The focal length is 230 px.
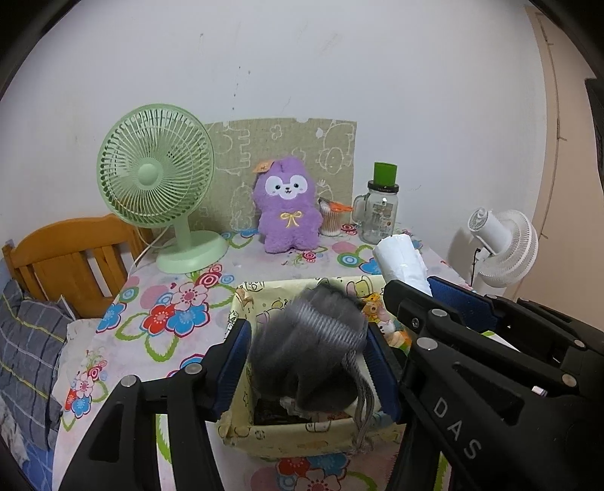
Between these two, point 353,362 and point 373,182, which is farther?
point 373,182

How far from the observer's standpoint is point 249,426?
11.1cm

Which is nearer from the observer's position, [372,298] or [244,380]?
[244,380]

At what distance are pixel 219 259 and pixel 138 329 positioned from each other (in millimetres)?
226

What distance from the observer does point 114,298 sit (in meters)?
0.578

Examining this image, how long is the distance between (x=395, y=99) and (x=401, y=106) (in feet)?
0.086

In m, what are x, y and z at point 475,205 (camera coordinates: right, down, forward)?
(0.651, -0.221, 0.685)

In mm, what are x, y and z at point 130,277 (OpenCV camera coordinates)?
(-377, 28, 400)

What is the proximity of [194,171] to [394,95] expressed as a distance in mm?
532

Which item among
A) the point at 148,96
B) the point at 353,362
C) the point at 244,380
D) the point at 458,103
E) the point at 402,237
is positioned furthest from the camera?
the point at 458,103

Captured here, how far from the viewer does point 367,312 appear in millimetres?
221

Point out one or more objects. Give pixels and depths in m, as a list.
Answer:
- grey drawstring pouch (308, 340): 0.089 m
- flowered table (181, 314): 0.322 m
- yellow fabric bin (302, 438): 0.108 m

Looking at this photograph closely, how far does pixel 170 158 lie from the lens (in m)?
0.282

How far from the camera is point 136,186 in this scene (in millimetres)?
276

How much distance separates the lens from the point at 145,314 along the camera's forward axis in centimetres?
31.4

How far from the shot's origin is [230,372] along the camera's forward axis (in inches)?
2.99

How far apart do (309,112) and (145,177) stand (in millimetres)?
394

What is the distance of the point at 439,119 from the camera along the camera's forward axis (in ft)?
1.668
